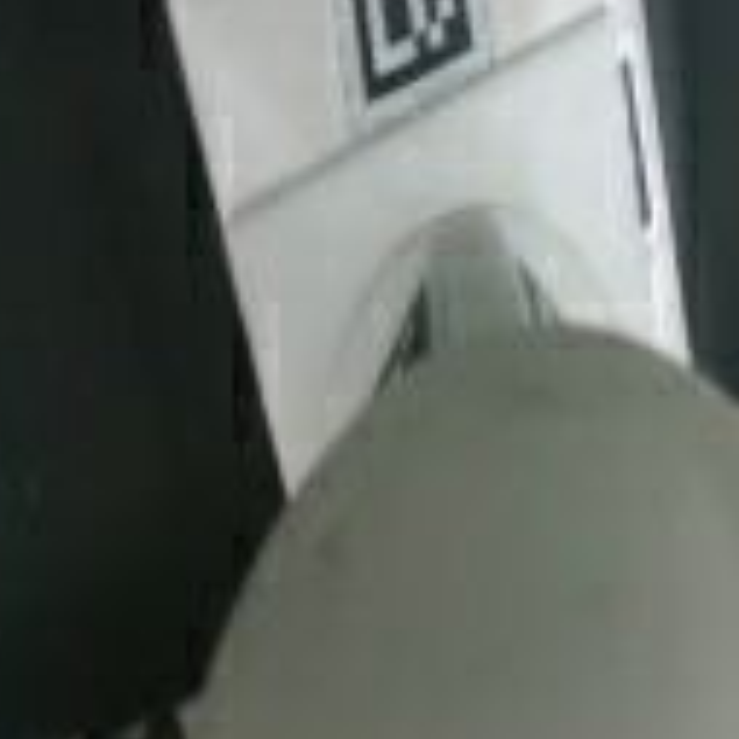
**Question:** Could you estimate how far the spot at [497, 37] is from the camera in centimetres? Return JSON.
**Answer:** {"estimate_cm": 17.1}

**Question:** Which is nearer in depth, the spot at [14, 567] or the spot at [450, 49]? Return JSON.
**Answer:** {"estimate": "spot at [450, 49]"}

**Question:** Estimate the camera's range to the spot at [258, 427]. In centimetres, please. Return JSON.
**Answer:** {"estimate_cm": 20.5}

